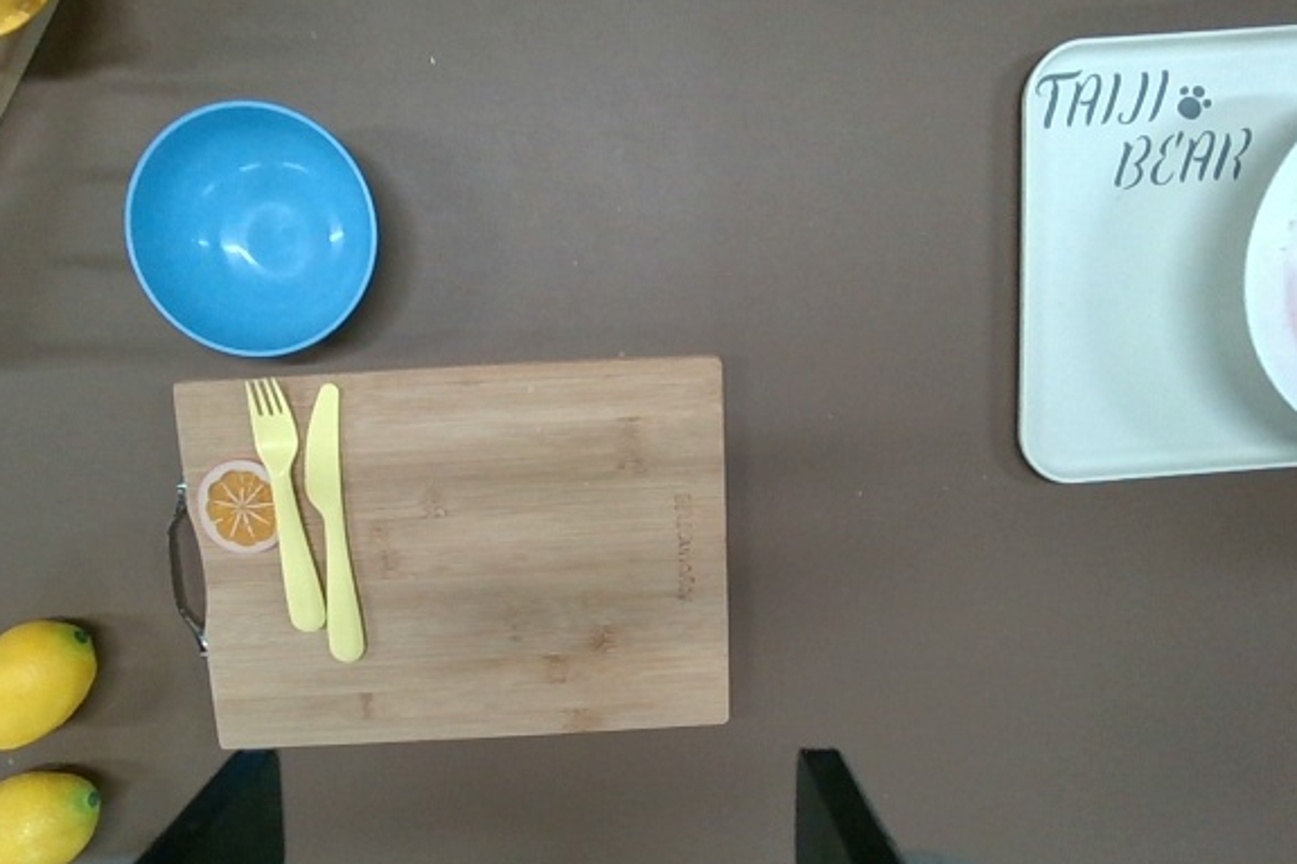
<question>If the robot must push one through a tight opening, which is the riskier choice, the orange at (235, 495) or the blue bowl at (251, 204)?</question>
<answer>the blue bowl</answer>
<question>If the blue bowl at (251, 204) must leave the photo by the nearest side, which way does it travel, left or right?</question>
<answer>left</answer>
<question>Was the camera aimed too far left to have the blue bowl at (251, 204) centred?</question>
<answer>no</answer>
